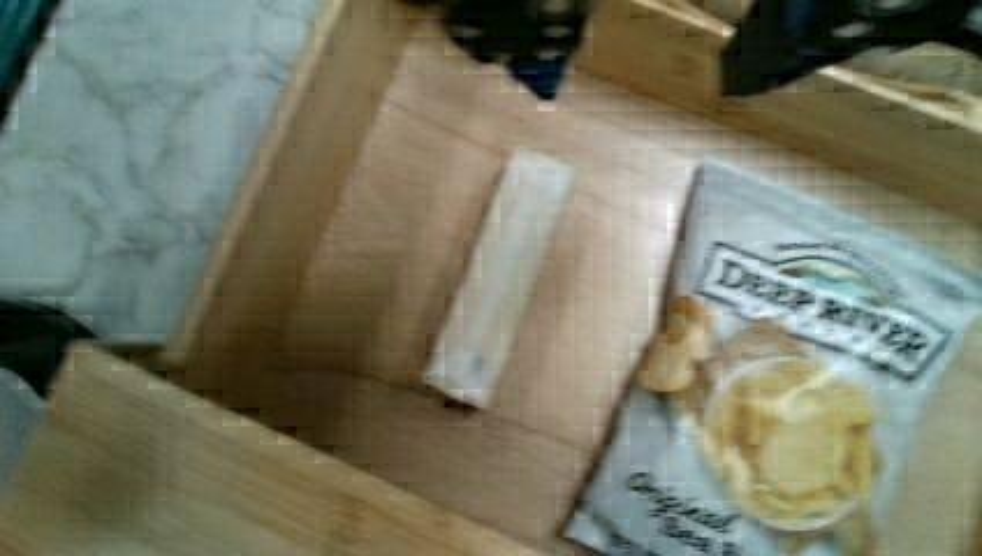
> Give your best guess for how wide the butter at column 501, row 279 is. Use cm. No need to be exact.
Just about 3 cm.
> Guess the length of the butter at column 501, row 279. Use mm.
Approximately 117 mm.
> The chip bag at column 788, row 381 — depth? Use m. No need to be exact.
About 0.30 m.
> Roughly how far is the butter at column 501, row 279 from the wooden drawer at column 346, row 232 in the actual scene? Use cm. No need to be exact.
approx 9 cm
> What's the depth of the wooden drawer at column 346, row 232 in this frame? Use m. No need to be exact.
The depth is 0.36 m.
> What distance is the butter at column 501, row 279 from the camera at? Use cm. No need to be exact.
32 cm or so.
